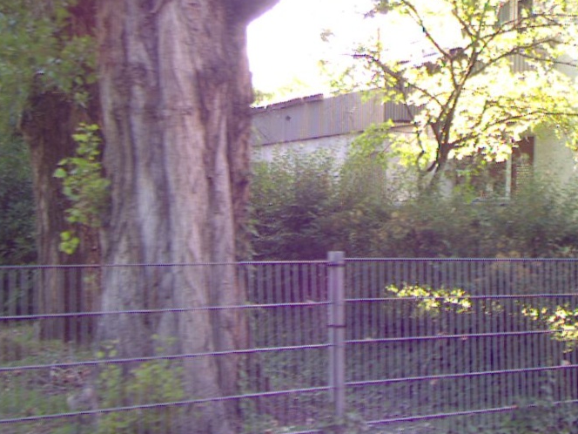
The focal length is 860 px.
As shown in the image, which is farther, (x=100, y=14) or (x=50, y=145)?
(x=50, y=145)

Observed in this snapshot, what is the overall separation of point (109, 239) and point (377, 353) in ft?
9.05

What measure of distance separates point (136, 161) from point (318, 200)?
158 inches

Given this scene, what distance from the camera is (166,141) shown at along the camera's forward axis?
4730 millimetres

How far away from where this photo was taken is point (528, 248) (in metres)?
5.62

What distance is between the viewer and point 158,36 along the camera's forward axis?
4.64 m

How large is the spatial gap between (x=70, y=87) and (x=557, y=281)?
4560 mm

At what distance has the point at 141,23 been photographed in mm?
4717

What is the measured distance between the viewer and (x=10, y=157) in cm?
1246

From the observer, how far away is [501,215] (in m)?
5.81

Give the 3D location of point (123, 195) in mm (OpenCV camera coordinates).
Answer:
(-938, -117, 4893)

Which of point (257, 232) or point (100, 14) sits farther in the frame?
point (257, 232)

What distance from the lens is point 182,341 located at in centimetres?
474

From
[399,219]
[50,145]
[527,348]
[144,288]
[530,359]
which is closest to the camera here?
[144,288]

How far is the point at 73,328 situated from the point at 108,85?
3.99m

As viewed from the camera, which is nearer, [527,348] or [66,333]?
[527,348]

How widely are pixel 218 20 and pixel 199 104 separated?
0.52 metres

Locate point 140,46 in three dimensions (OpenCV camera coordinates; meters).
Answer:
(-0.81, -0.89, 4.72)

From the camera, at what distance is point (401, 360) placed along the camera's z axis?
6.43 meters

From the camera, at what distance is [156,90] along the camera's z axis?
471cm

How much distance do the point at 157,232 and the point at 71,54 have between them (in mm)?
2062

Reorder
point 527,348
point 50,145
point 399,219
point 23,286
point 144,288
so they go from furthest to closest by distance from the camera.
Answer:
1. point 23,286
2. point 50,145
3. point 399,219
4. point 527,348
5. point 144,288

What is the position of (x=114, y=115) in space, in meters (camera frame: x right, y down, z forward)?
(-0.98, -0.55, 4.85)
